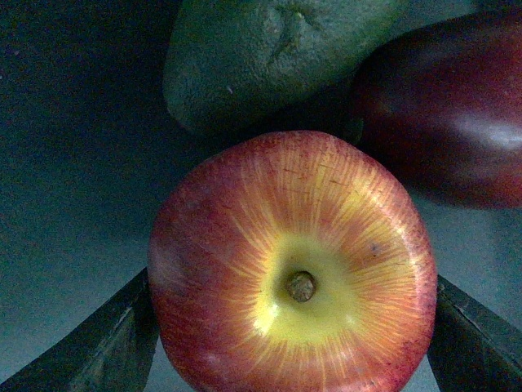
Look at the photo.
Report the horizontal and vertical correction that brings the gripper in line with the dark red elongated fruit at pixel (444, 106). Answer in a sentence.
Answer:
Centering the claw on the dark red elongated fruit at pixel (444, 106) means moving it 4.3 cm to the right and 4.7 cm up.
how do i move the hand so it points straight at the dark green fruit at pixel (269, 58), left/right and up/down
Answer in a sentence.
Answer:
Getting the TCP in line with the dark green fruit at pixel (269, 58) takes 0.6 cm to the left and 5.8 cm up.
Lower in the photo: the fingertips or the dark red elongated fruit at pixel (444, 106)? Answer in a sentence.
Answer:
The fingertips are lower in the photo.
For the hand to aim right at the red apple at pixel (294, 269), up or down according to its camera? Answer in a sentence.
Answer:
To point right at the red apple at pixel (294, 269), the image-frame shift for the gripper is up.
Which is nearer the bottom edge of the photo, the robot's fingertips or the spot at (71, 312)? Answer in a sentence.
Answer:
The spot at (71, 312) is nearer the bottom of the photo than the robot's fingertips.
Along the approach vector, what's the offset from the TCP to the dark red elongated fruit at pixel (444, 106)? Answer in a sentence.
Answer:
The approach depth from the fingertips to the dark red elongated fruit at pixel (444, 106) is about 1.5 cm.
